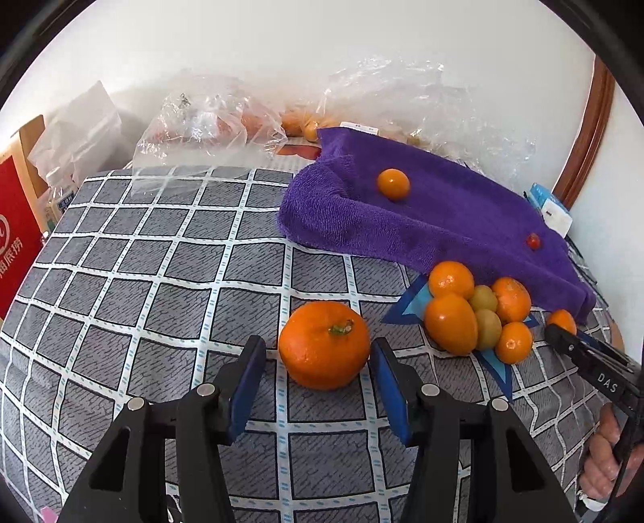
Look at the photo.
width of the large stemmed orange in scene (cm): 3.9
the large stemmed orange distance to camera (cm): 9.2
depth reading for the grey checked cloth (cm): 13.5
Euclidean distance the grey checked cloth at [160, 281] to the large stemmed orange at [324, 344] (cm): 11.3
